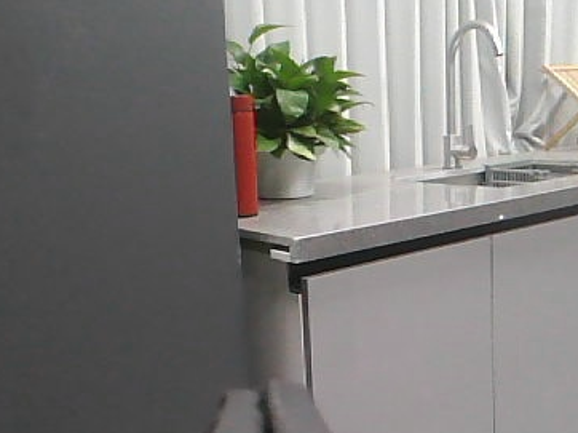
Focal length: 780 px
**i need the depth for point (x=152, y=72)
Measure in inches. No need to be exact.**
35

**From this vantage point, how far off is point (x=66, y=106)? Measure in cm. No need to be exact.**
81

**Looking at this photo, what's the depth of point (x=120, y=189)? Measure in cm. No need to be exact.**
87

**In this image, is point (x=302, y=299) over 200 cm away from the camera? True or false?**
False.

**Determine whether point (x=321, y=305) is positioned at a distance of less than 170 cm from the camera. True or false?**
True.

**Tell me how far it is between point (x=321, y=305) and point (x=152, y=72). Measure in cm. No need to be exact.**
46

